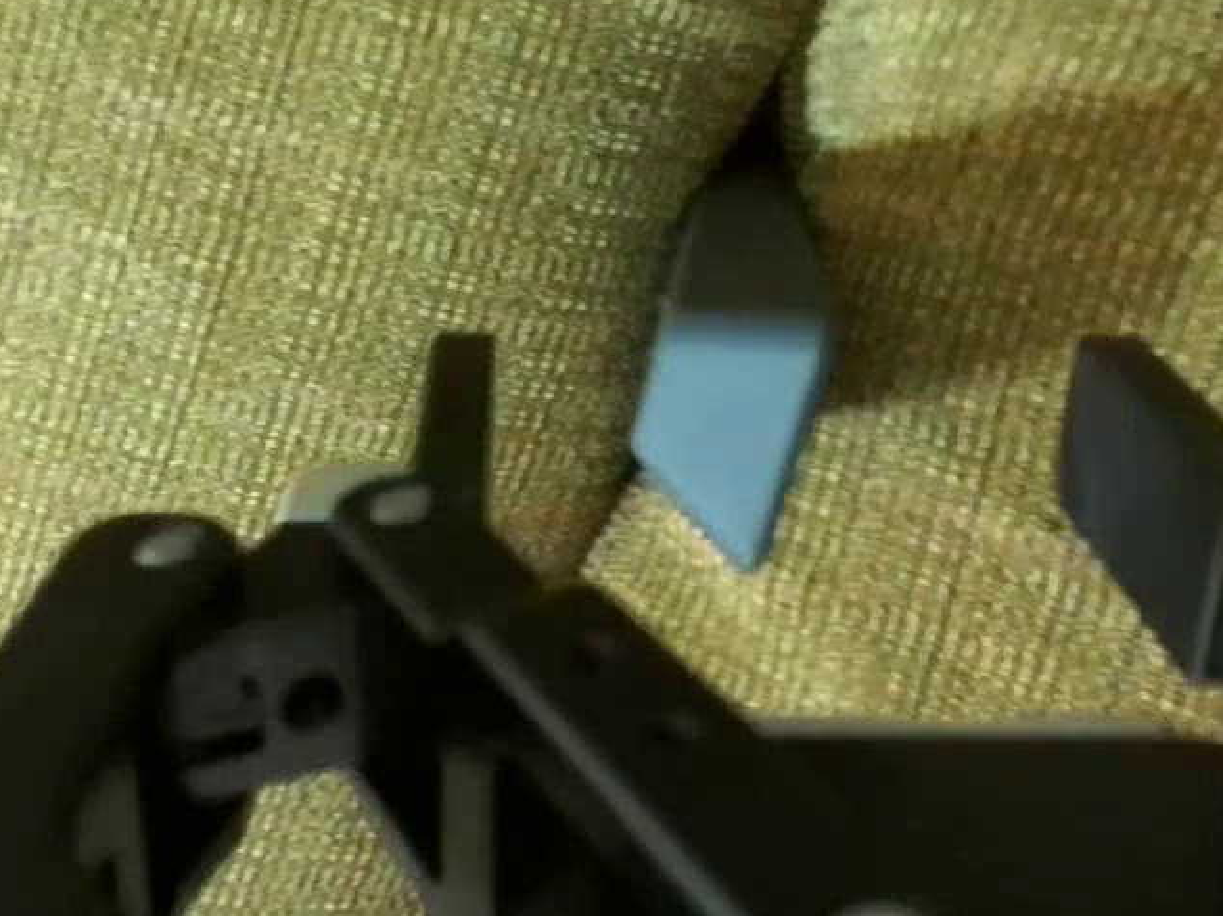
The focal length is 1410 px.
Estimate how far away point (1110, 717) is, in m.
0.256
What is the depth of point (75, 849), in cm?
8.3
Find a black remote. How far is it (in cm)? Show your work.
Position in the image: (744, 342)
Edges: (658, 313), (834, 353)
Size in the image = sqrt((834 - 658)**2 + (353 - 313)**2) = 180 px
Real size ~ 2.8 cm
Depth = focal length * real size / size in the image = 1410 * 2.8 / 180 = 21.9 cm
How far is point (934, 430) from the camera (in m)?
0.264
